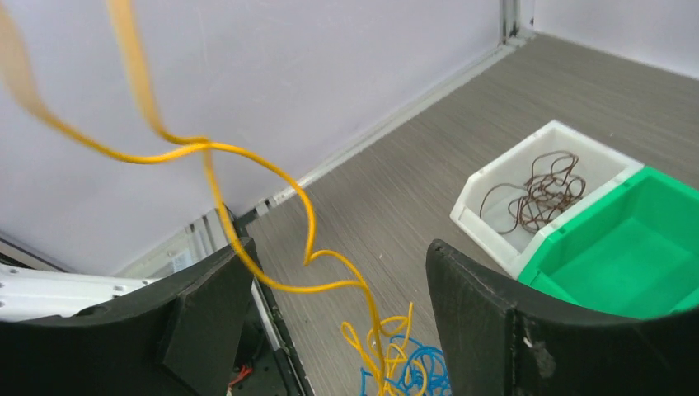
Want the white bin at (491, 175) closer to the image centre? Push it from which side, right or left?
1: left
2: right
2
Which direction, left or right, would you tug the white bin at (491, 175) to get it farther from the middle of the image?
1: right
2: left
1
